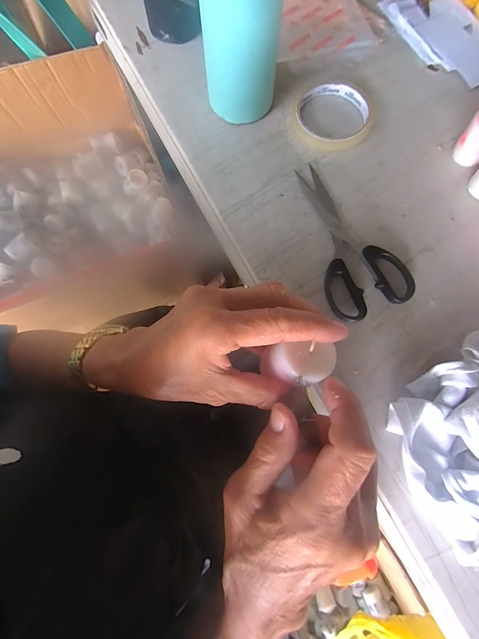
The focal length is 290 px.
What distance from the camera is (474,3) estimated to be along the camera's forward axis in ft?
1.188

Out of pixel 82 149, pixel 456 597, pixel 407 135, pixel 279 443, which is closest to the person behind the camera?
pixel 279 443

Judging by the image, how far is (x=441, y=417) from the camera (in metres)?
0.234

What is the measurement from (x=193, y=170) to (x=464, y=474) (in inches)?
14.37

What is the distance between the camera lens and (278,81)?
13.41 inches

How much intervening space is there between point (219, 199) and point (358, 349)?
0.206 meters

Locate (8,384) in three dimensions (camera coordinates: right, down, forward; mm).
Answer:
(-195, 55, 248)

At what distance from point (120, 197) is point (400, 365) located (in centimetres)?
52.9

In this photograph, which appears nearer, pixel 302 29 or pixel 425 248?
pixel 425 248

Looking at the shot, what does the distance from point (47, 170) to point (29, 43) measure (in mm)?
170

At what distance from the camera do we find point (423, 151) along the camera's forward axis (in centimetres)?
32.3

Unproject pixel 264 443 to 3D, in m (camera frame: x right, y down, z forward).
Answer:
(0.013, 0.066, 0.156)

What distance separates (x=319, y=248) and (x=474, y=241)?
157mm

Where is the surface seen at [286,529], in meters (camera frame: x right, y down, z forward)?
(0.022, 0.096, 0.135)

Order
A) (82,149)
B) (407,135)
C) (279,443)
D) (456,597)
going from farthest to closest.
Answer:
(82,149)
(407,135)
(456,597)
(279,443)

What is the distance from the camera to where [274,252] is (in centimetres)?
29.6

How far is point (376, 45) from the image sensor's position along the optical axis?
1.167 feet

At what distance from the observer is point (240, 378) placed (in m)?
0.174

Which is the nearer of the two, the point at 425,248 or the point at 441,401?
the point at 441,401

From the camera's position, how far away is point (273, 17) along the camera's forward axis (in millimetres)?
255

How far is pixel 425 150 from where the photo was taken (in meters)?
0.322

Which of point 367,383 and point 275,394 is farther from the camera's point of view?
point 367,383

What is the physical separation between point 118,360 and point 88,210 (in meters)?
0.454
